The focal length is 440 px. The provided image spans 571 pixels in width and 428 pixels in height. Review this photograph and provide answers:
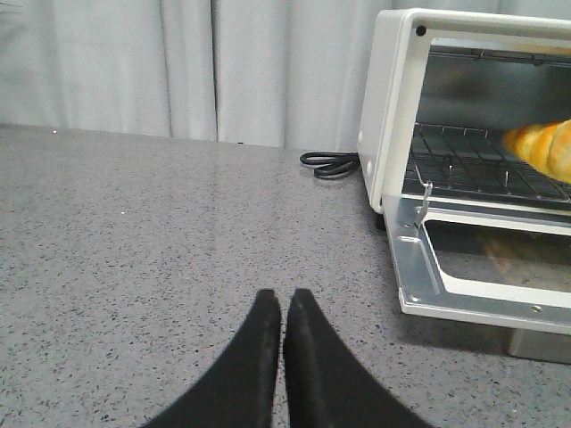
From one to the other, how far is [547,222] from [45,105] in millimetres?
681

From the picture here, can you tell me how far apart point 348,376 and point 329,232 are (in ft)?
1.17

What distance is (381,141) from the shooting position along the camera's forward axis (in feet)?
1.29

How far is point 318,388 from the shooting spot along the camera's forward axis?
0.229ft

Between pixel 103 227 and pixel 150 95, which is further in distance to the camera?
pixel 150 95

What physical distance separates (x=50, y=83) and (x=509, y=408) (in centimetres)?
69.5

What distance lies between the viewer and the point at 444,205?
39.6 cm

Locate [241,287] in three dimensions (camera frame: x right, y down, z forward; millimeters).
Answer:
(-34, 69, 334)

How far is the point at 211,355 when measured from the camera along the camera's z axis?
0.882ft

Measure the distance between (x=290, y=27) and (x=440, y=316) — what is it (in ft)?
1.56

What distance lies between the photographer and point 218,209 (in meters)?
0.46

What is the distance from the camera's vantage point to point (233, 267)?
35.8 centimetres

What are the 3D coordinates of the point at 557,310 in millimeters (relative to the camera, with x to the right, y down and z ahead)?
(161, 68, 264)

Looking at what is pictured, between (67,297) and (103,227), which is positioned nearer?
(67,297)

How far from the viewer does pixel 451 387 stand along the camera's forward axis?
10.16 inches

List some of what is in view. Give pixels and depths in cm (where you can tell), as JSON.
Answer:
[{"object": "bread", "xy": [544, 148], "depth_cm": 38.6}, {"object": "oven", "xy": [393, 107], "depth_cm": 37.5}, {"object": "black power cord", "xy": [328, 163]}]

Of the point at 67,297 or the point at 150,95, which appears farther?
the point at 150,95

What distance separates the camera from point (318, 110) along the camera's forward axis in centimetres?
66.1
